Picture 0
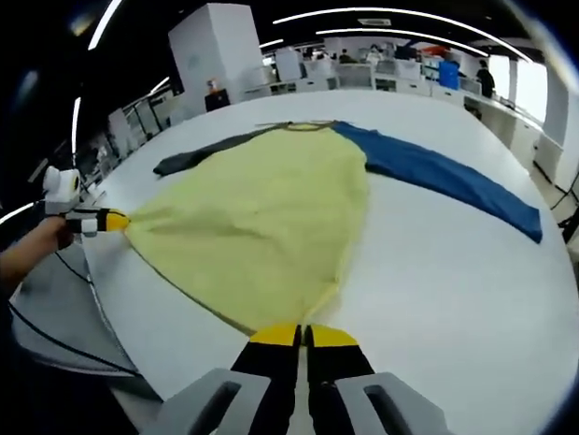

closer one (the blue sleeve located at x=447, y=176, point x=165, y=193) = the blue sleeve located at x=447, y=176
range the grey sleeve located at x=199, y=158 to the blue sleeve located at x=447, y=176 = 50 cm
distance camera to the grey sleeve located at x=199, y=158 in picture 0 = 43 cm
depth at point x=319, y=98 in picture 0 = 71 cm
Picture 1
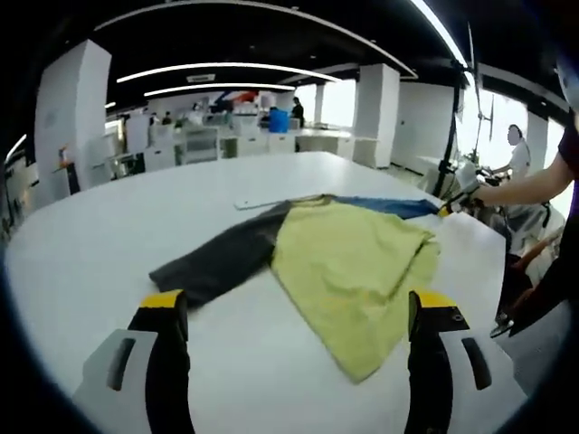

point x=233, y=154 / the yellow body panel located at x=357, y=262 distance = 230 cm
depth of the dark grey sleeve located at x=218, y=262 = 29 cm
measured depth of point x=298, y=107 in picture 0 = 63 cm
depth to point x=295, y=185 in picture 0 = 24 cm
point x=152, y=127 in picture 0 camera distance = 437 cm
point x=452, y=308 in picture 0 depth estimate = 10 cm
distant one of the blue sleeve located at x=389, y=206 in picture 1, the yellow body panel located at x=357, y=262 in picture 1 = the blue sleeve
